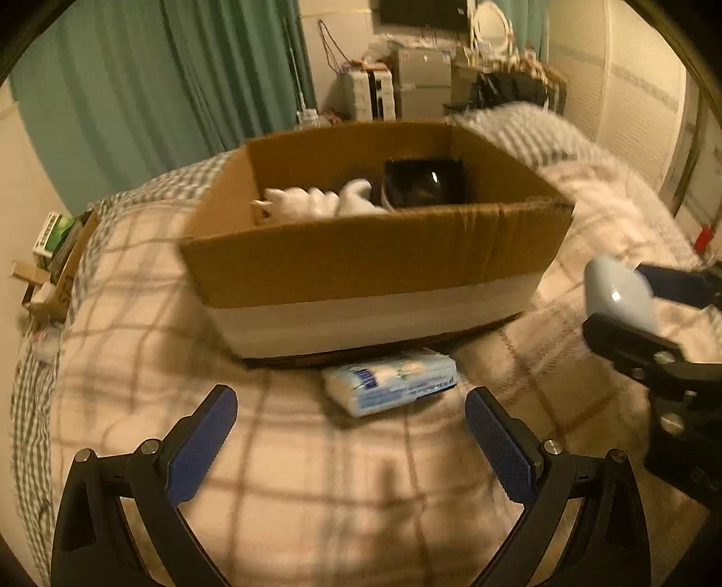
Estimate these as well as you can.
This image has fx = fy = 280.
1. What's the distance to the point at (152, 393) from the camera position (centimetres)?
Estimated at 14.0 centimetres.
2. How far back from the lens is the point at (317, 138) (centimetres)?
22.9 centimetres from the camera.
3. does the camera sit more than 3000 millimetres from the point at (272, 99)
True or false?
false
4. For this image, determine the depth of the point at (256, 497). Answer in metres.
Roughly 0.104 metres from the viewpoint.
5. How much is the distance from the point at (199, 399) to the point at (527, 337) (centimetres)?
About 21.7 centimetres, straight-line.
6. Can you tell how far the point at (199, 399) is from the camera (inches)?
The camera is 5.6 inches from the point at (199, 399).
